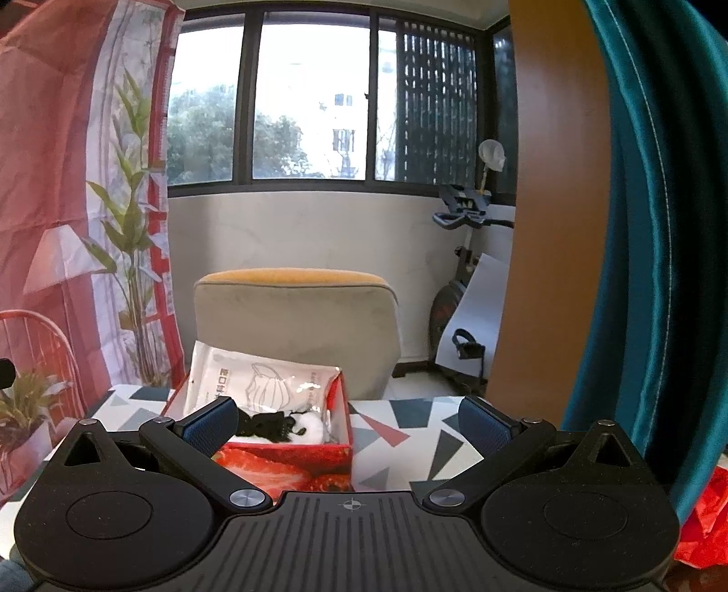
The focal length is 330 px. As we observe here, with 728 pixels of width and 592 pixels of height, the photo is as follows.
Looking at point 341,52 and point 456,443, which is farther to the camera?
point 341,52

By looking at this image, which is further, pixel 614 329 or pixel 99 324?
pixel 99 324

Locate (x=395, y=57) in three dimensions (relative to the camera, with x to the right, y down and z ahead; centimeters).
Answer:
(31.7, -175.2, 176.7)

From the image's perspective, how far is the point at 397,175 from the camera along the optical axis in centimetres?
204.8

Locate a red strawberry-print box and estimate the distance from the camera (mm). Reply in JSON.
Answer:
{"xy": [292, 457], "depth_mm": 466}

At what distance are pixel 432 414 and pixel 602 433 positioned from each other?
73.3 centimetres

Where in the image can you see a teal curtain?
(651, 228)

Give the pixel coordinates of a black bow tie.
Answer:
[265, 425]

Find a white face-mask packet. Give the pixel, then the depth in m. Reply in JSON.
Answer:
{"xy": [255, 381], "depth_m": 0.646}

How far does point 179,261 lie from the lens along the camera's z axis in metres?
1.81

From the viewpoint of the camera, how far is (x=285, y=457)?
465mm

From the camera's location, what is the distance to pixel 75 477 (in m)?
0.05

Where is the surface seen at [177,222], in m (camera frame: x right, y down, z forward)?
(-0.993, -0.566, 1.755)

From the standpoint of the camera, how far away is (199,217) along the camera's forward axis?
177.3cm

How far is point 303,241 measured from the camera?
191.0 cm

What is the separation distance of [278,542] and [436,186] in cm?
219.3

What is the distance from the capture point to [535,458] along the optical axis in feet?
0.23

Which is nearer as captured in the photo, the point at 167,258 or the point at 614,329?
the point at 614,329

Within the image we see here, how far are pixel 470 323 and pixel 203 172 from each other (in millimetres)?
1780

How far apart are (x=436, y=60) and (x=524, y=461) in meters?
2.58

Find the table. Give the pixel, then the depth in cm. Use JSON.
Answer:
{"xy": [408, 432], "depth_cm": 70.1}

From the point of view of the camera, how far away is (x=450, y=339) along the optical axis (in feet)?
4.73
